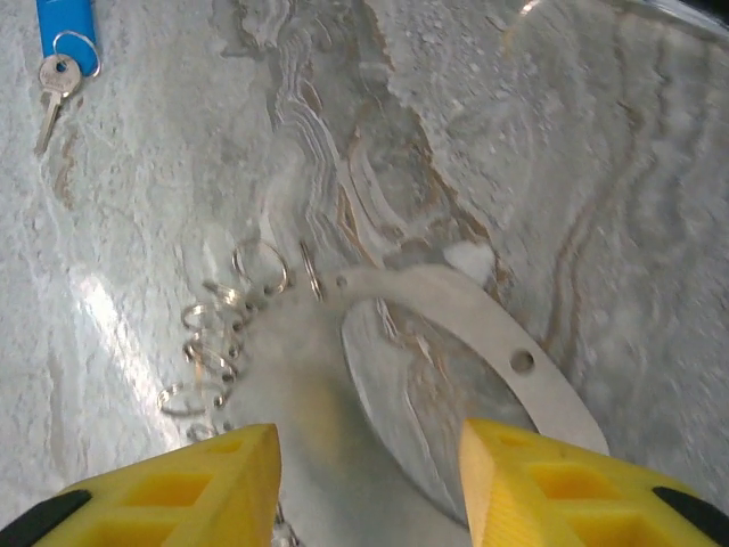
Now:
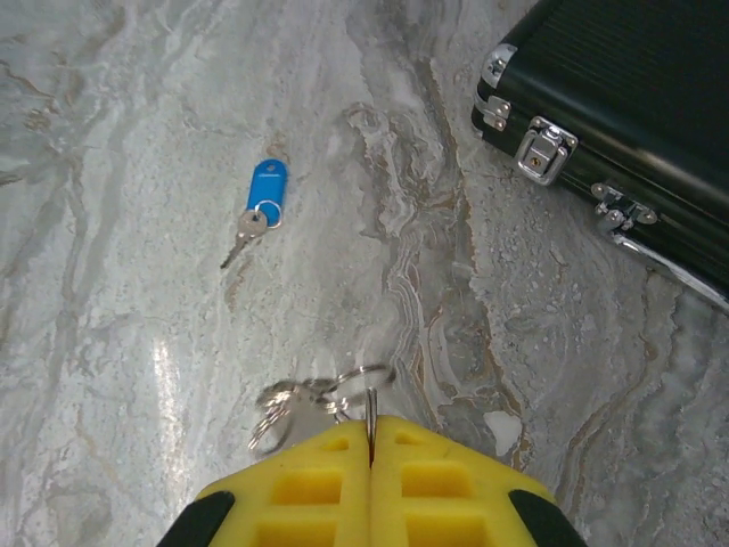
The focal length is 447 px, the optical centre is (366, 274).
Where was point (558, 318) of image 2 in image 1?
[513, 105]
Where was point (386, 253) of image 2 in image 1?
[265, 73]
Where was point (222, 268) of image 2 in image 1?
[38, 153]
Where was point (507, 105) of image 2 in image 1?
out of view
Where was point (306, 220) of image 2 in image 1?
[140, 54]
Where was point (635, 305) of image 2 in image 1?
[607, 64]
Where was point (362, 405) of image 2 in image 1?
[284, 283]
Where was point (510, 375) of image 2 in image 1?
[467, 194]
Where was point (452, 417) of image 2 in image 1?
[404, 266]
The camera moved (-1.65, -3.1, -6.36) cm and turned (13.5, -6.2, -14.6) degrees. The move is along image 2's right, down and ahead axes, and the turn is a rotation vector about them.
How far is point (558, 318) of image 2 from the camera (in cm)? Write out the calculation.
In image 1: (513, 105)
Lens distortion: small
Without the rotation = (513, 105) rotated by (-13.5, 6.2, 14.6) degrees = (585, 259)
Parallax in y = 259 − 318 = -59 px
Pixels from centre = 259 − 274 = -15 px
Depth = (focal length × move down − pixels from centre × move ahead) / parallax = (447 × (-3.1) − (-15) × (-6.36)) / (-59) = (-1385.7 − 95.4) / (-59) = -1481.1 / (-59) = 25.1 cm
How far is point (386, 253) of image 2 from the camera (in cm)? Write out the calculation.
In image 1: (265, 73)
Lens distortion: small
Without the rotation = (265, 73) rotated by (-13.5, 6.2, 14.6) degrees = (356, 179)
Parallax in y = 179 − 253 = -74 px
Pixels from centre = 179 − 274 = -95 px
Depth = (focal length × move down − pixels from centre × move ahead) / parallax = (447 × (-3.1) − (-95) × (-6.36)) / (-74) = (-1385.7 − 604.2) / (-74) = -1989.9 / (-74) = 26.9 cm
